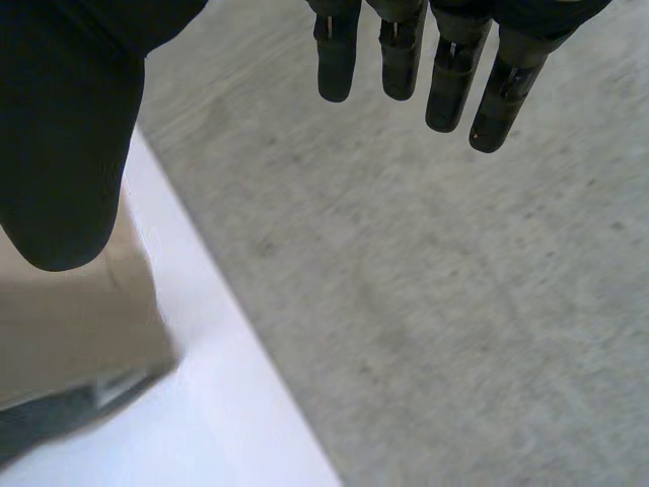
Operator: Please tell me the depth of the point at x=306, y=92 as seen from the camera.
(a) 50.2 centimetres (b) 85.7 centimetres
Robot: (a) 50.2 centimetres
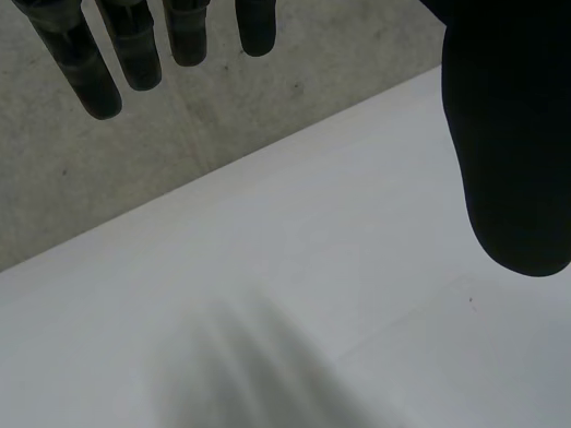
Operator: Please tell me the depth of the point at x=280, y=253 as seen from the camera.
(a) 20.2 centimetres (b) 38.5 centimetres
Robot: (b) 38.5 centimetres
